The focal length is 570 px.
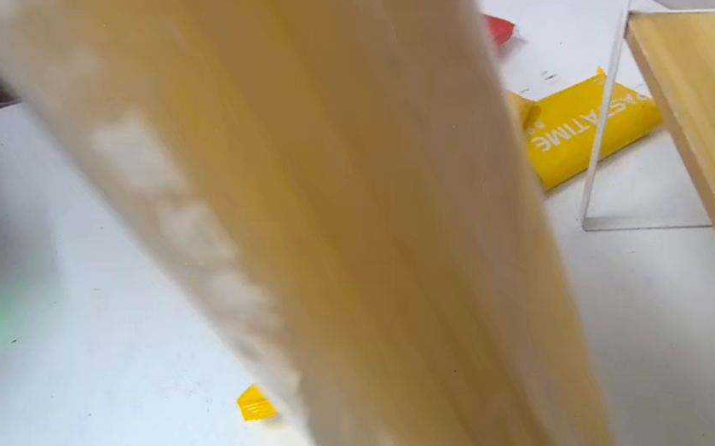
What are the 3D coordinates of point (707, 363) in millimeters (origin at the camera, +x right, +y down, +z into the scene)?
(217, 83, 319)

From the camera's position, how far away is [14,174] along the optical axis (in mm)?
543

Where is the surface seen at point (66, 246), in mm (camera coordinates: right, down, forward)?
(-200, 16, 476)

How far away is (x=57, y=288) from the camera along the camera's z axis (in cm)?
44.7

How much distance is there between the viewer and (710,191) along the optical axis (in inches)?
7.97

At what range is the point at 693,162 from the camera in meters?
0.217

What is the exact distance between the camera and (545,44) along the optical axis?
59.8 centimetres

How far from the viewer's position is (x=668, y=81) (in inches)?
10.00

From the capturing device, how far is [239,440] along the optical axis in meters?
0.346

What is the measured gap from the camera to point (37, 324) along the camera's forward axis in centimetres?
42.7

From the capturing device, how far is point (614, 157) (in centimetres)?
46.1

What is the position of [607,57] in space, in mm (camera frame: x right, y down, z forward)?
(266, -166, 568)
